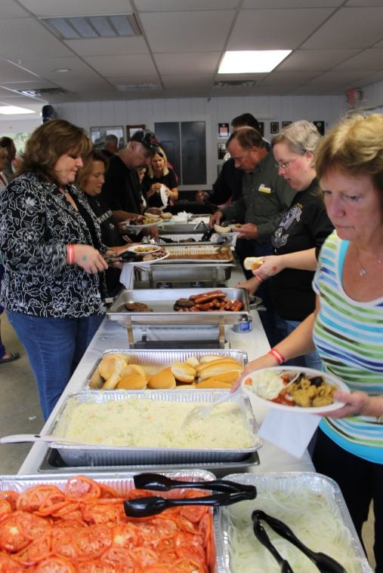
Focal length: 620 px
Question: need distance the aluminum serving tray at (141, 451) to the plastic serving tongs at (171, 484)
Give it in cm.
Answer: 16

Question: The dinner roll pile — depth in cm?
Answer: 181

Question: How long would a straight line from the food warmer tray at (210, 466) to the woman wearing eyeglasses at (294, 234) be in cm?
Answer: 122

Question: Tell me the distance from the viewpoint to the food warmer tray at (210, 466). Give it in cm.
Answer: 144

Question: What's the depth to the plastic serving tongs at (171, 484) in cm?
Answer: 130

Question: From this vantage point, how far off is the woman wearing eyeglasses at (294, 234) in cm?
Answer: 243

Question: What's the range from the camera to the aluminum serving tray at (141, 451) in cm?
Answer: 144

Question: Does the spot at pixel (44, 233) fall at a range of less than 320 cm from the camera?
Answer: yep

